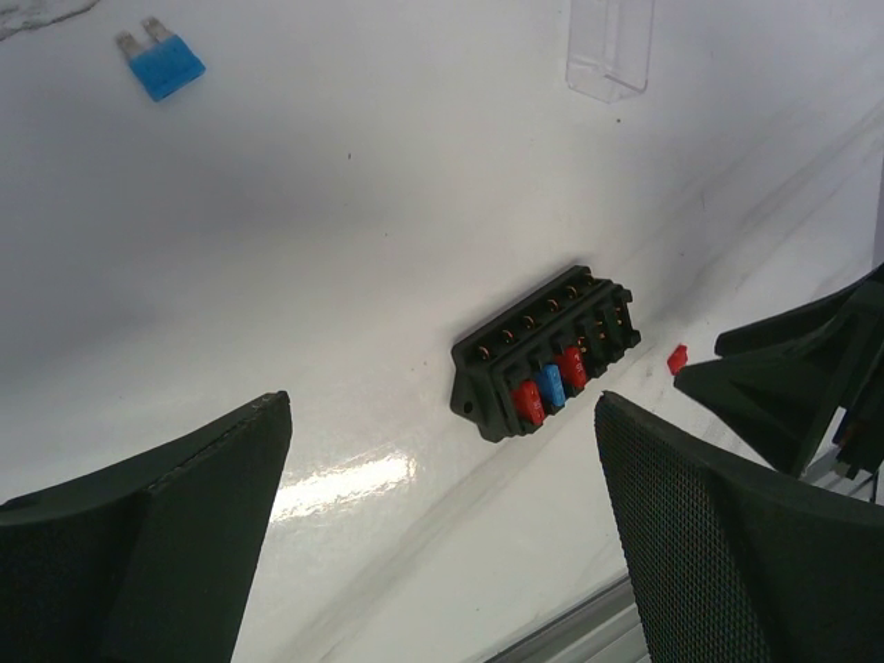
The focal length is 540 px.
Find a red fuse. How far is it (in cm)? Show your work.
Location: (526, 397)
Opposite edges: (522, 383), (535, 424)
Apparent size = √((535 − 522)² + (424 − 383)²) = 43 px
Physical size ≈ 1.9 cm
Depth = focal length × physical size / apparent size = 540 × 1.9 / 43 = 23.9 cm
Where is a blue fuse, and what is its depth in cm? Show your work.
Location: (163, 65)
Opposite edges: (133, 72), (181, 40)
Apparent size = √((181 − 133)² + (72 − 40)²) = 58 px
Physical size ≈ 1.8 cm
Depth = focal length × physical size / apparent size = 540 × 1.8 / 58 = 16.8 cm
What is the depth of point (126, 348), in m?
0.17
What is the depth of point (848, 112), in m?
0.47
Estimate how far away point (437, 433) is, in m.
0.24
